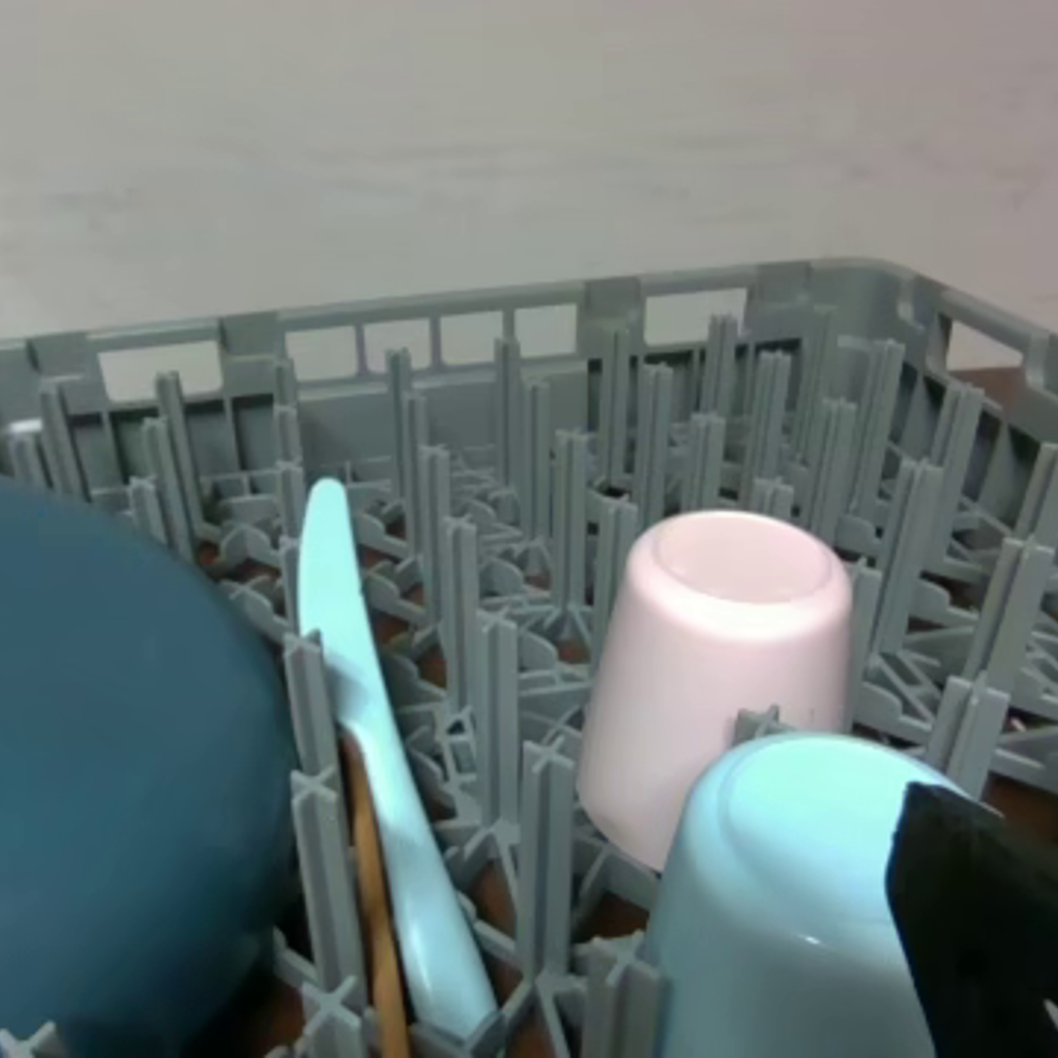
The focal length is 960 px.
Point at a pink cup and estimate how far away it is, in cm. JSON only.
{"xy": [730, 621], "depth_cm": 23.1}
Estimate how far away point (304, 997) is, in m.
0.253
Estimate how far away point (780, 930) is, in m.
0.157
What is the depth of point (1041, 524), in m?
0.391
